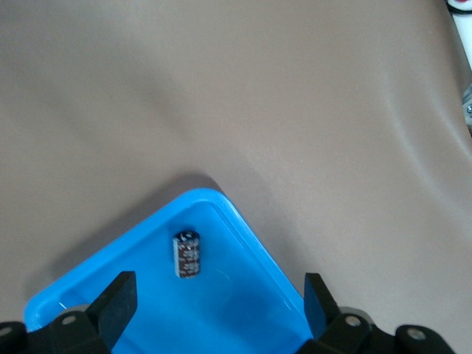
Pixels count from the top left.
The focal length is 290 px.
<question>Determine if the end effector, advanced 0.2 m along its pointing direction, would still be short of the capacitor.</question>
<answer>No</answer>
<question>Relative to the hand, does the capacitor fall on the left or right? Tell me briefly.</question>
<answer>Left, judging by the image.</answer>
